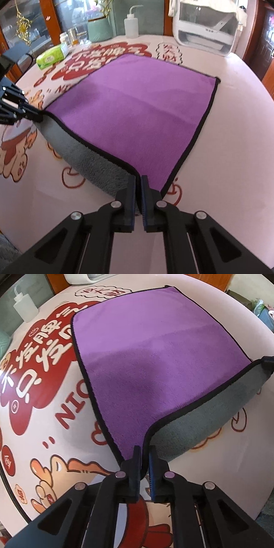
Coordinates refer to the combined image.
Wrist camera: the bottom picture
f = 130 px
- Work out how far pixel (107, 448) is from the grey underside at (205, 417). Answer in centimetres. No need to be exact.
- Somewhere around 12 centimetres.
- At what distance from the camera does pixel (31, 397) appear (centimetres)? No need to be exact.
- I'd say 17 centimetres.
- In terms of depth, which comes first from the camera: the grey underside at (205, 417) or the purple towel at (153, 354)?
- That would be the grey underside.
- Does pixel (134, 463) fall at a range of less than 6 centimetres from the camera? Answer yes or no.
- no
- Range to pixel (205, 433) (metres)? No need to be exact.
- Looks like 0.14 metres.
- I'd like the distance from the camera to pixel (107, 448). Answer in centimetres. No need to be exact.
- 15 centimetres, roughly.
